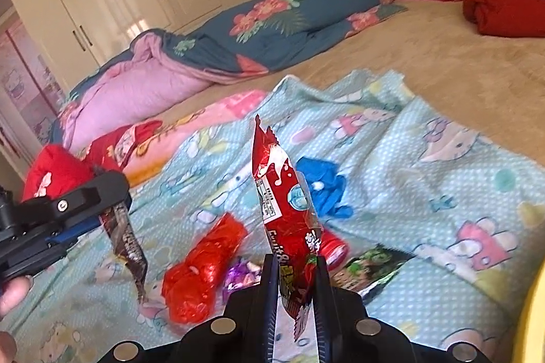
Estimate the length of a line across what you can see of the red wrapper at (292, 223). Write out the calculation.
True size ≈ 2.2 cm
Edge pixels: (265, 230), (316, 218)
Apparent size = √((316 − 265)² + (230 − 218)²) = 52 px
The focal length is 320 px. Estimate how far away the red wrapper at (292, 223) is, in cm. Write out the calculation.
Distance from the camera = focal length × true size / apparent size = 320 × 2.2 / 52 = 13.5 cm
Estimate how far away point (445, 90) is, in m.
0.443
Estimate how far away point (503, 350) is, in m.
0.176
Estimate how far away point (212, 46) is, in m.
0.982
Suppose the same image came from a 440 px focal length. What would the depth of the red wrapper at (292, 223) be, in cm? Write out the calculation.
Distance from the camera = focal length × true size / apparent size = 440 × 2.2 / 52 = 18.6 cm
